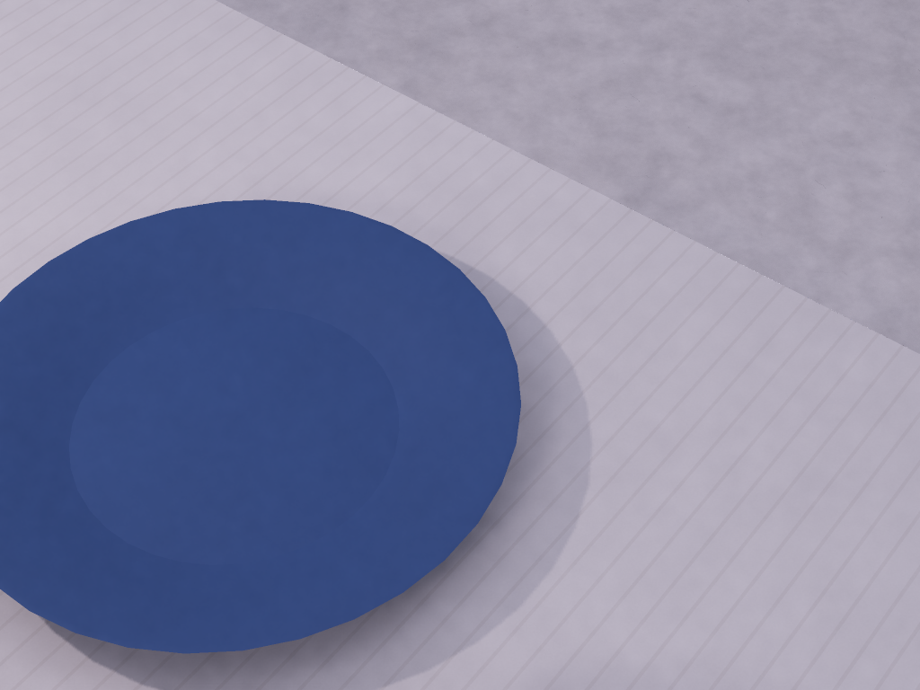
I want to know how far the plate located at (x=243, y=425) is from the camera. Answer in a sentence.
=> It's roughly 27.2 inches from the lens.
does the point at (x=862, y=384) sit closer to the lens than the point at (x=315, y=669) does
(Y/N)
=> N.
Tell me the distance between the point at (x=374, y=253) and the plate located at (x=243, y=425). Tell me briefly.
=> roughly 4.3 inches
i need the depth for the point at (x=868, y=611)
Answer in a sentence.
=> I'd estimate 24.7 inches.
